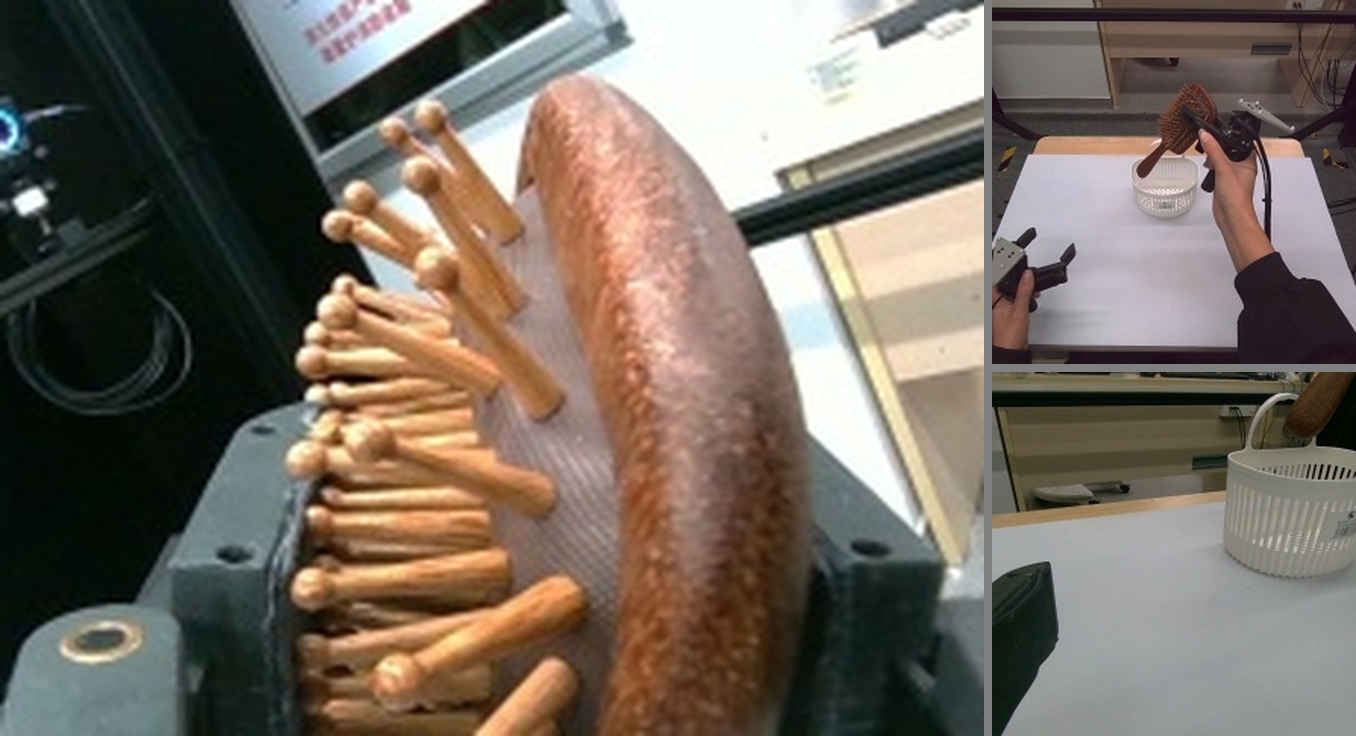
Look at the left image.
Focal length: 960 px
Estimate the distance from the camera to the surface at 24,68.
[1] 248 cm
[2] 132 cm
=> 2
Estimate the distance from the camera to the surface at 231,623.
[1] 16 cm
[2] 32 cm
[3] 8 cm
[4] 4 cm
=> 3
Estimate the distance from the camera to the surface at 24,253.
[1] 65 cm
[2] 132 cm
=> 2
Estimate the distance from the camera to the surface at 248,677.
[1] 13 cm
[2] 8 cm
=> 2
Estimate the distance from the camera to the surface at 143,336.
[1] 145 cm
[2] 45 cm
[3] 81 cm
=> 1
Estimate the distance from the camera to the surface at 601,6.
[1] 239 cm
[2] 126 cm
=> 2
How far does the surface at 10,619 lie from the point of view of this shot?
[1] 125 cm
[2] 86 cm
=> 1
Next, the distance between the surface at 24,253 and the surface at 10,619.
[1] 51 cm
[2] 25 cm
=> 1
